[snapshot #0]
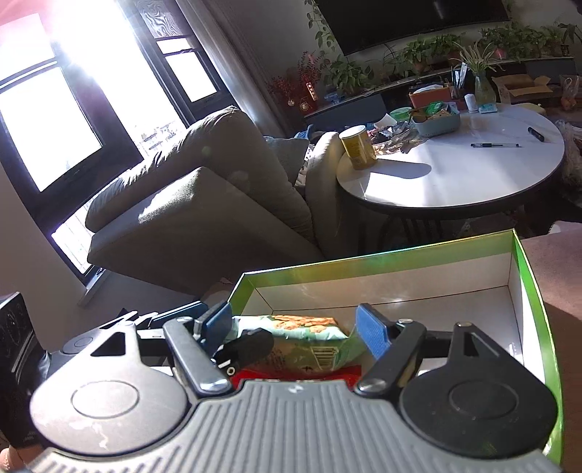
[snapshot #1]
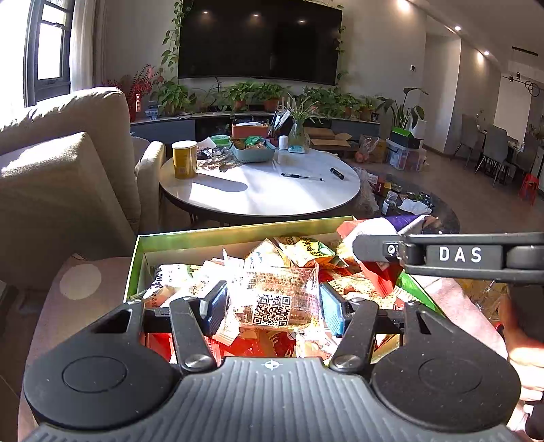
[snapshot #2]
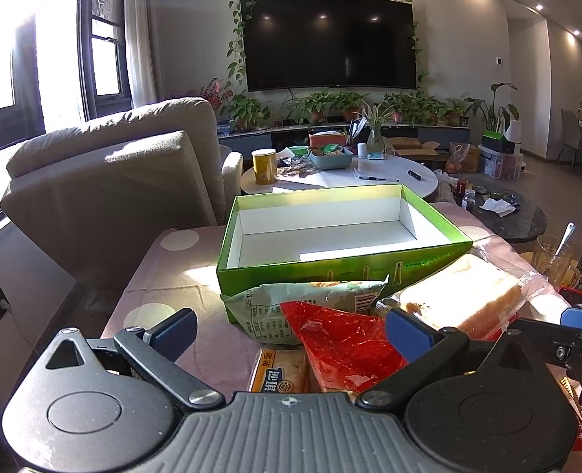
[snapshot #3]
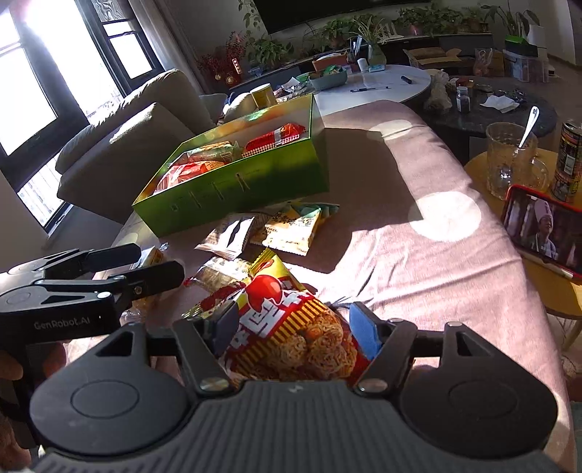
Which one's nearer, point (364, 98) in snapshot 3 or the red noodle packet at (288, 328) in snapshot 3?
the red noodle packet at (288, 328) in snapshot 3
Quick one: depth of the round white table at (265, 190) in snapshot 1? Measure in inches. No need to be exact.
30 inches
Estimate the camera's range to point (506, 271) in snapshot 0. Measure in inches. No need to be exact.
7 inches
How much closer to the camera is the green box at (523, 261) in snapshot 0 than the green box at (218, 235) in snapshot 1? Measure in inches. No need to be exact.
6 inches
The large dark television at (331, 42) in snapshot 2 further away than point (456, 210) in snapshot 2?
yes
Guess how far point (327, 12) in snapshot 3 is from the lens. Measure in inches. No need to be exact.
71 inches
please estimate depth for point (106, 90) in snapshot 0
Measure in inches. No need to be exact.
44 inches
